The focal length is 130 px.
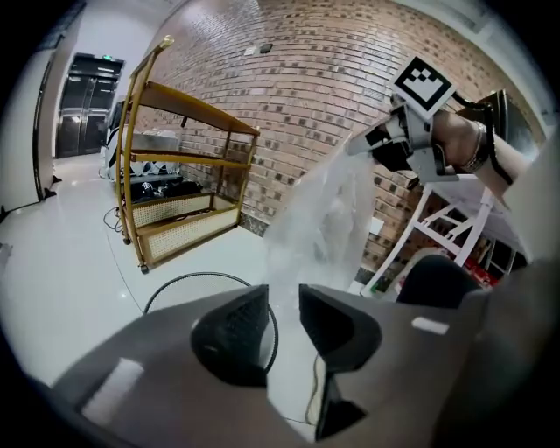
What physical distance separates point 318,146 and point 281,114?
314 millimetres

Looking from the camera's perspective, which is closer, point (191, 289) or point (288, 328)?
point (191, 289)

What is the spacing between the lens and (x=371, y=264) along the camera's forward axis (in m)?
0.742

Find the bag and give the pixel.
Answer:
(321, 219)

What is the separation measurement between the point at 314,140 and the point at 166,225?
2.724 ft

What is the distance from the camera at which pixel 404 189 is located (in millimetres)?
574

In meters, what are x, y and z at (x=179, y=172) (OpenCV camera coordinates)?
(-1.066, -0.503, 1.112)

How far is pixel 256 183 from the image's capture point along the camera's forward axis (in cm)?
86.0

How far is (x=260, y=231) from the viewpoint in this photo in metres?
0.931

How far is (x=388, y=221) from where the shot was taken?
0.647 meters

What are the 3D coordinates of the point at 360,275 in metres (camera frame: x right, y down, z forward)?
(0.513, 0.356, 0.767)

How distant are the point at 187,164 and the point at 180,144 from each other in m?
0.254

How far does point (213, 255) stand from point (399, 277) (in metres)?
1.030

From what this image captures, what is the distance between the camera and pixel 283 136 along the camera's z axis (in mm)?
717

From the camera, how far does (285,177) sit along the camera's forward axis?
78.5 cm

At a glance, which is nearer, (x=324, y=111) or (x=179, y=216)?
(x=324, y=111)

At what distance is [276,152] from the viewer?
760 millimetres

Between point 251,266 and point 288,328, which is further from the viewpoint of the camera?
point 251,266
